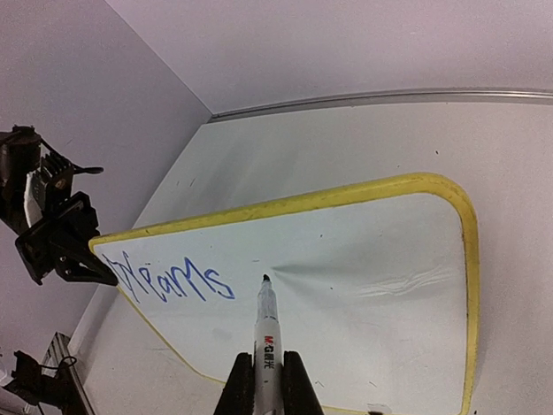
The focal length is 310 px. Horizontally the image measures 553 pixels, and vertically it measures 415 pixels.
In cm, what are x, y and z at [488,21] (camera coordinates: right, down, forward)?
(27.5, -23.9, 27.7)

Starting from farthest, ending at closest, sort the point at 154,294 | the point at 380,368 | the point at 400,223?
the point at 154,294 → the point at 380,368 → the point at 400,223

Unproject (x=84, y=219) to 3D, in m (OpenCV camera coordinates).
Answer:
(-0.201, 0.012, 0.276)

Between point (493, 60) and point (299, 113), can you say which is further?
point (299, 113)

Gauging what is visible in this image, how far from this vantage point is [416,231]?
10.7cm

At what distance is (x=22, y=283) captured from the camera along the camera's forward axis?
1.738ft

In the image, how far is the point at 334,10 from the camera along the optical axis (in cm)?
39.4

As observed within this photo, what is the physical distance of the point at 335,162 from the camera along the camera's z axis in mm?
441

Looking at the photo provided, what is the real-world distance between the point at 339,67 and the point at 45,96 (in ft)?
2.094

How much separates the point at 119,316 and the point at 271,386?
0.569 m

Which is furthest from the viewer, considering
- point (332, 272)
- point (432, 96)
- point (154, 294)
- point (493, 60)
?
point (432, 96)

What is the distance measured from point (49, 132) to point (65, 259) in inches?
18.80

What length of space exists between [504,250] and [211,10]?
0.606m

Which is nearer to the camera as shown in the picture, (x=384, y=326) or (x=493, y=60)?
(x=384, y=326)

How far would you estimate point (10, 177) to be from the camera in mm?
248

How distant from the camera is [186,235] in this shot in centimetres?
16.7

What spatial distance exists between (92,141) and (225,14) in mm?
423

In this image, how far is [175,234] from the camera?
17.1 cm

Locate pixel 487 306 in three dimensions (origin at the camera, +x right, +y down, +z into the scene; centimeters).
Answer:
(19.3, 8.9, 22.3)

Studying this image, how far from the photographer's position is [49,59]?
51.4 cm

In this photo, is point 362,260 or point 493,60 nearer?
point 362,260

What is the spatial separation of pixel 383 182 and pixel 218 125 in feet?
2.318

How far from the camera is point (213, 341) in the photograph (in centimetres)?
23.9
